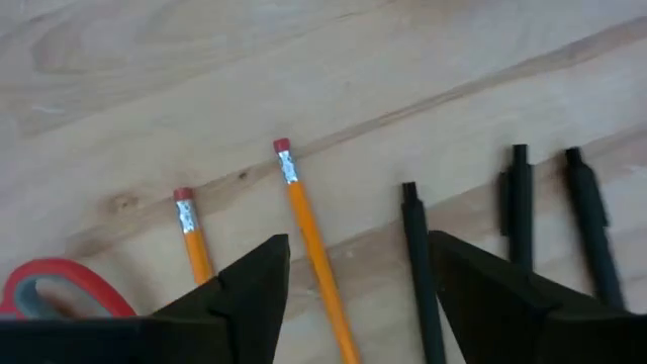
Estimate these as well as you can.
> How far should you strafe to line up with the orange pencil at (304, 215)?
0.020 m to the left.
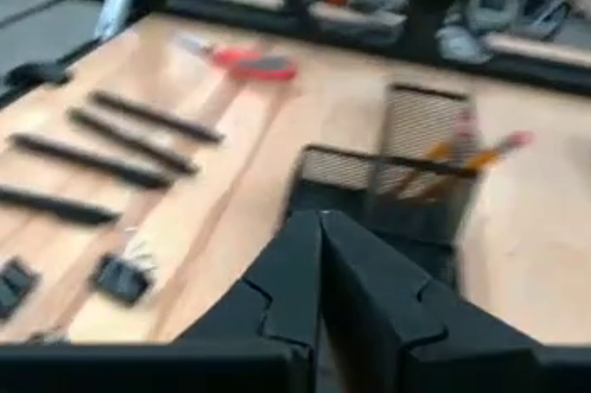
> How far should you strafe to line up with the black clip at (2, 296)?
0.154 m to the left.
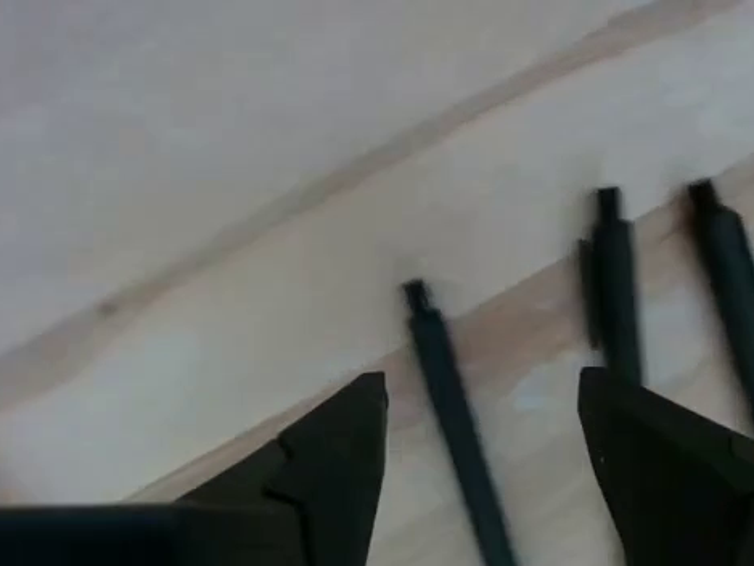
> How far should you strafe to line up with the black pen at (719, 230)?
0.069 m to the right.
